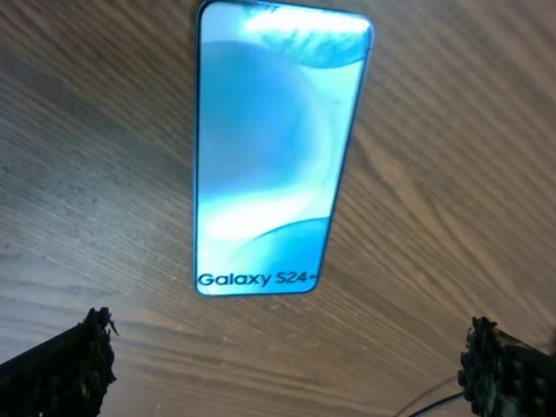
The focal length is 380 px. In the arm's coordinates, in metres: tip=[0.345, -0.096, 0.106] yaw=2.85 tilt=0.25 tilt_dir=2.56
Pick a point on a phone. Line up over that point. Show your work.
Phone: pixel (283, 52)
Going straight down, the gripper lands at: (239, 170)
Error right in the image ~ 0.022 m
Error up in the image ~ 0.053 m
Image right, in the arm's axes = (cos(yaw), sin(yaw)) = (cos(2.85), sin(2.85)) = (-0.958, 0.287)
Image up, in the arm's axes = (-sin(yaw), cos(yaw)) = (-0.287, -0.958)
Move = error right * image right + error up * image up = 0.022 * (-0.958, 0.287) + 0.053 * (-0.287, -0.958) = (-0.036, -0.044) m
Target = tip + move = (0.345, -0.096) + (-0.036, -0.044) = (0.309, -0.140) m
Distance to move = sqrt((-0.036)**2 + (-0.044)**2) = 0.057 m
Lined up before moving (within 0.02 m)? 0.057 >= 0.02, so no
